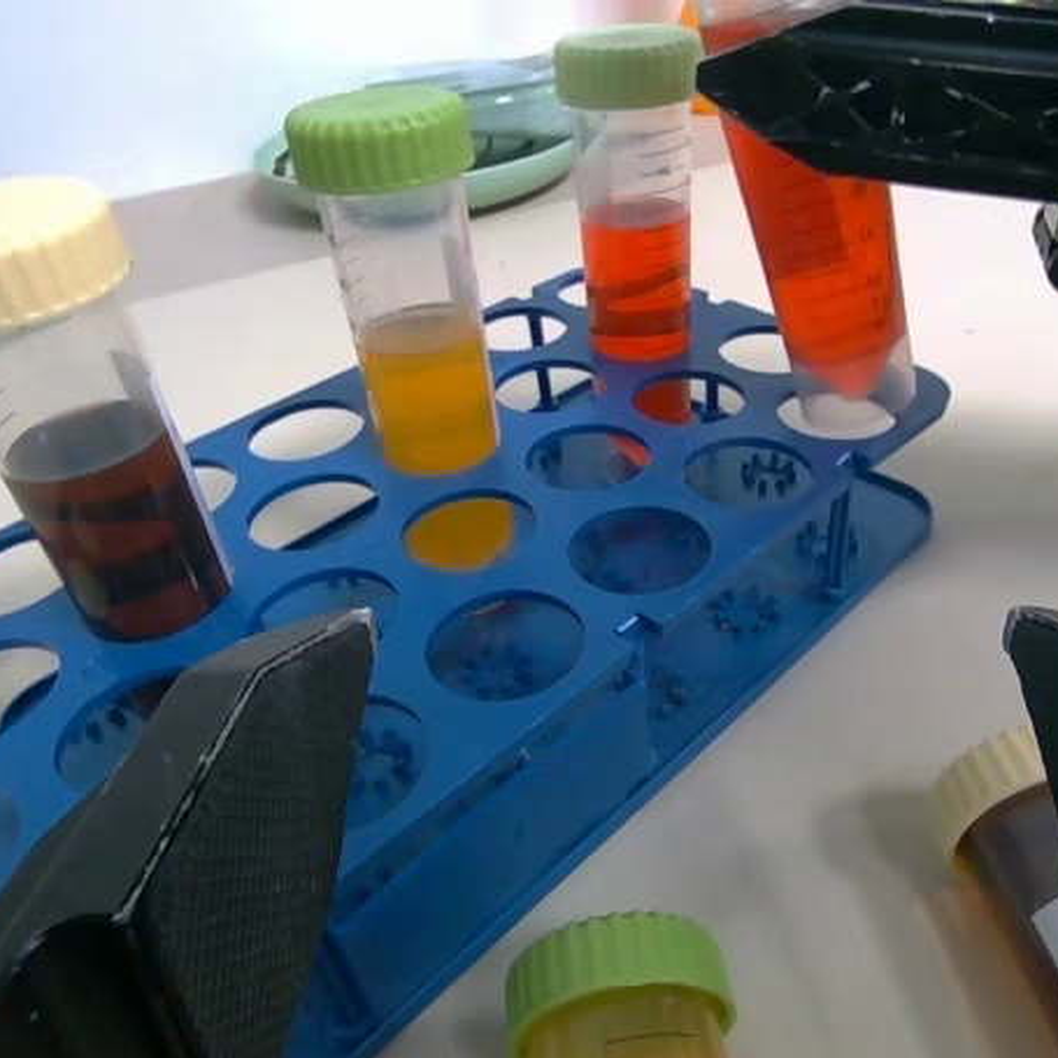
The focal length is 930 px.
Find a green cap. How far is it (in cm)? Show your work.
Pixel: (382, 138)
Edge pixels: (292, 157), (468, 122)
Size in the image = √((468 − 292)² + (157 − 122)²) = 179 px
True size ≈ 3.5 cm
Depth = focal length × true size ÷ size in the image = 930 × 3.5 ÷ 179 = 18.2 cm
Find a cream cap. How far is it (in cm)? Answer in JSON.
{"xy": [5, 254], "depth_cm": 12.7}
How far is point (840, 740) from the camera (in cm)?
19.8
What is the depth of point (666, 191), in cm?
23.5
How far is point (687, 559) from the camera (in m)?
0.197
